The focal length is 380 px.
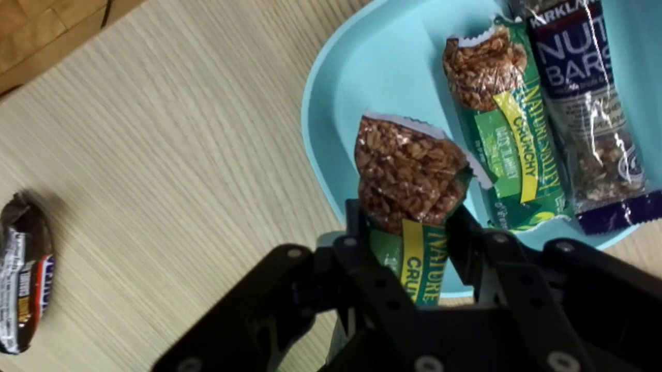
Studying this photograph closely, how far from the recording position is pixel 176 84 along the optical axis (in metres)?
0.220

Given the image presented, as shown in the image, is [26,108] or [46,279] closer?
[26,108]

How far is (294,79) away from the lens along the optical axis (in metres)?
0.218

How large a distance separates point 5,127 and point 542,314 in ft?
0.973

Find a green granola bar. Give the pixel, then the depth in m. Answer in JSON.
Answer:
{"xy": [410, 170], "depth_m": 0.140}

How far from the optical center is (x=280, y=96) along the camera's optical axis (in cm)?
22.2

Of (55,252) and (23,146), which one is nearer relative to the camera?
(23,146)

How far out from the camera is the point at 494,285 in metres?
0.100

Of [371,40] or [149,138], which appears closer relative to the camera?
[371,40]

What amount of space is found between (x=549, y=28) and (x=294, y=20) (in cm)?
12.7

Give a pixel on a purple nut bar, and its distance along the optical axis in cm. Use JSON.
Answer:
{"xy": [579, 98], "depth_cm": 18.9}

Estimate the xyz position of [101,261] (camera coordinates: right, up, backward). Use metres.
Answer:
(-0.169, -0.058, -0.274)

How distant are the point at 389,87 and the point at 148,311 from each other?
0.247 meters

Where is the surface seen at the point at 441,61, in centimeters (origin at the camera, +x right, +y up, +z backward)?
(6.0, 6.7, -21.1)

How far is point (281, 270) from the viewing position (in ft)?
0.360

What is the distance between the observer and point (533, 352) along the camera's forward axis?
71mm

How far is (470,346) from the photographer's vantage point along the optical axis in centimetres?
8.1

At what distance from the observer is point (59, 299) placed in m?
0.290

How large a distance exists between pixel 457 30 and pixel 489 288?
15.0 cm
